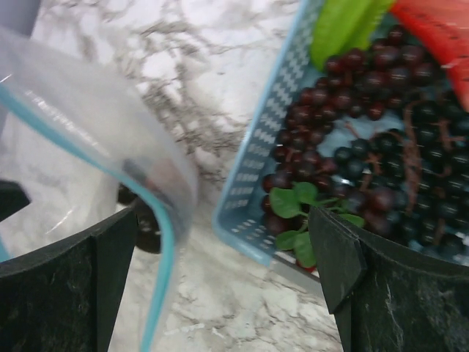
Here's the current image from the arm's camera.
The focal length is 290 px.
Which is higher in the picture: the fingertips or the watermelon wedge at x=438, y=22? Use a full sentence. In the picture, the watermelon wedge at x=438, y=22 appears higher than the fingertips.
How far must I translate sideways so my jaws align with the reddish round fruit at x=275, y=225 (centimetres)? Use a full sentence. Laterally, the reddish round fruit at x=275, y=225 lies away from the gripper tips by 4.3 centimeters to the right.
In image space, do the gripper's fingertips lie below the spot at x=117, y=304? No.
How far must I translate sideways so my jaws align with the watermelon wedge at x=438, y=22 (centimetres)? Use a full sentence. The lateral move that lines the hand up with the watermelon wedge at x=438, y=22 is 17.9 centimeters to the right.
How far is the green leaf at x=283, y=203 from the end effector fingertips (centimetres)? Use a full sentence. The green leaf at x=283, y=203 sits 11.8 centimeters from the gripper's fingertips.
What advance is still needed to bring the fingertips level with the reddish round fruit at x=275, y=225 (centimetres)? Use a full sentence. Along where the gripper points, the separation between its tips and the reddish round fruit at x=275, y=225 is 5.0 centimeters.
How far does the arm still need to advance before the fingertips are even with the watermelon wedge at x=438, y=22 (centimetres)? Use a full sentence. Ignoring sideways offset, the watermelon wedge at x=438, y=22 is ahead of the fingertips along the approach axis by 16.8 centimeters.
